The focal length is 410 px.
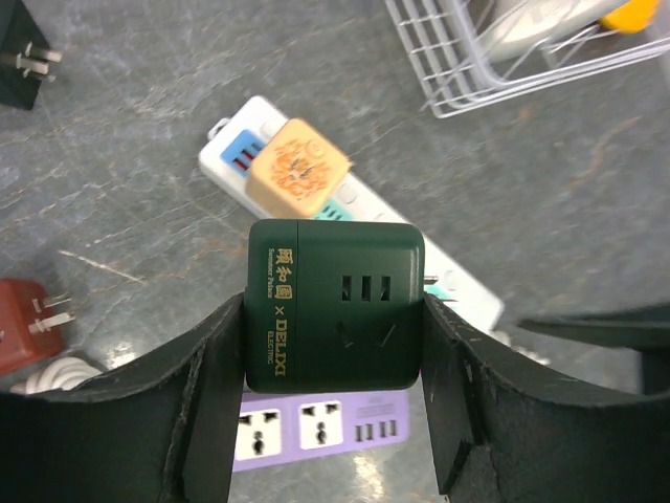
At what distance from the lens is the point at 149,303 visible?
0.33 meters

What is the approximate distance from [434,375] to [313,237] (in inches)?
2.23

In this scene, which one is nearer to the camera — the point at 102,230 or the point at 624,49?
the point at 102,230

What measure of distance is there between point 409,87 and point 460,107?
61mm

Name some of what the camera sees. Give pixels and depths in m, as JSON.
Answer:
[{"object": "green cube plug", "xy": [335, 304], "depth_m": 0.132}, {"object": "white power strip", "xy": [236, 157], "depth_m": 0.334}]

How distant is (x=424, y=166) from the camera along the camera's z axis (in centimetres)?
42.3

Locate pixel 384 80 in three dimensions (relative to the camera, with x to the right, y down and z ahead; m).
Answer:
(0.045, -0.178, 0.422)

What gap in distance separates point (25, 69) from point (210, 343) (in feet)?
1.07

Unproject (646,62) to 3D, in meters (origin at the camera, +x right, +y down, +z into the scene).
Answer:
(0.414, -0.258, 0.551)

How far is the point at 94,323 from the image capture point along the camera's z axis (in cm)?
31.5

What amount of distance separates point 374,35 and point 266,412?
0.38 meters

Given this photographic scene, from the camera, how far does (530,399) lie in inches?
2.46

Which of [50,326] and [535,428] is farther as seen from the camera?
[50,326]

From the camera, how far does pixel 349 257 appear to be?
0.435 feet

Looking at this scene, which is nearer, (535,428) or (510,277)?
(535,428)

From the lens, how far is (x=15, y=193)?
1.019ft

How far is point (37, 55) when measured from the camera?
0.997ft

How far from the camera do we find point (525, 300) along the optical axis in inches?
17.26
